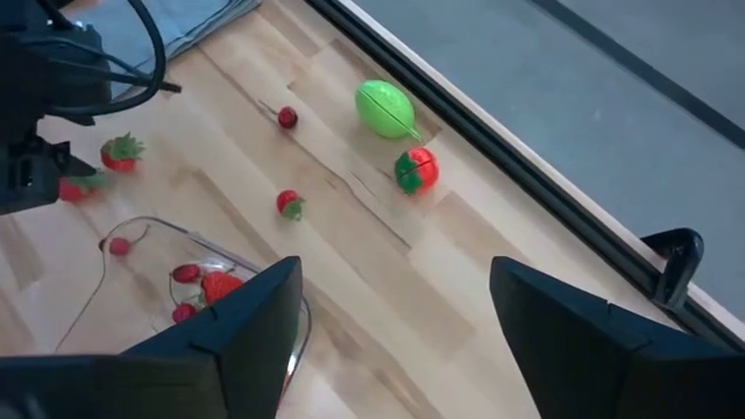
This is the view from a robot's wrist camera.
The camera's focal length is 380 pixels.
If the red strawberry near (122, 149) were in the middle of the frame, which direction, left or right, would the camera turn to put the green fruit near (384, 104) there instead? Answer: Right.
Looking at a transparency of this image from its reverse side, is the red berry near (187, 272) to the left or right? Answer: Right.
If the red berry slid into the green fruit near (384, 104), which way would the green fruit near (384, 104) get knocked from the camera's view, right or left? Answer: Right.
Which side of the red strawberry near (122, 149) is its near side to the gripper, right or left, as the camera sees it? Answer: Right.
